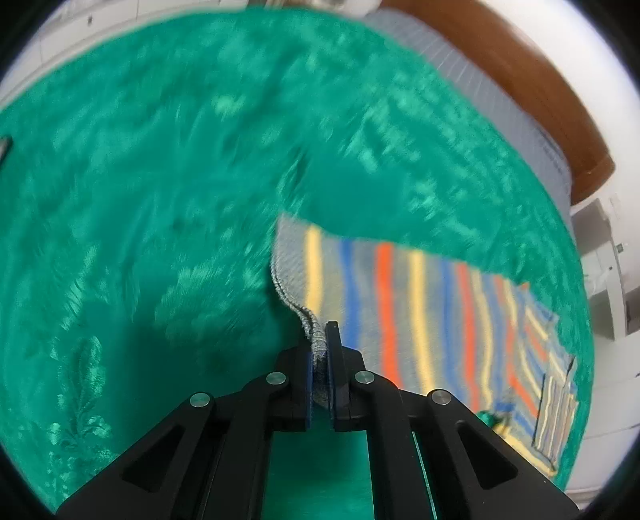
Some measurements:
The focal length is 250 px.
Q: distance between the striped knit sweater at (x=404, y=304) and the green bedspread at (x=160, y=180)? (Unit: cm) 17.5
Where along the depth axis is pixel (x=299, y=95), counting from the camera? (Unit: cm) 20.2
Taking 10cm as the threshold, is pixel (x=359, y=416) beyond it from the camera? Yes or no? No
